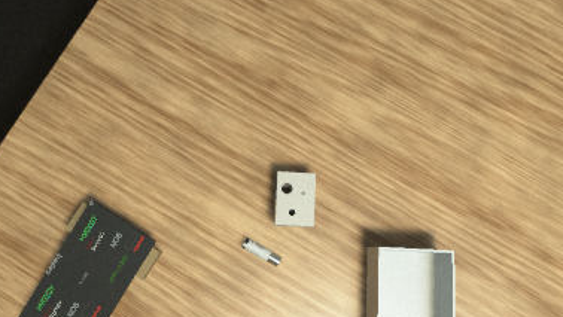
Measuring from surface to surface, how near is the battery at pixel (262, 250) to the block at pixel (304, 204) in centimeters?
2.9

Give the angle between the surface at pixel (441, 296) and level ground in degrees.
89

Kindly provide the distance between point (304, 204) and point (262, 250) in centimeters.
8.0

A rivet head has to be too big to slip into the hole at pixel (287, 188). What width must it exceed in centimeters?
1.3

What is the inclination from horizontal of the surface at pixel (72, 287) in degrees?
9

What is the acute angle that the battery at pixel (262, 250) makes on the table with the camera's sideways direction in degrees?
29

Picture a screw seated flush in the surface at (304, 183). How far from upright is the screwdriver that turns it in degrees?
1

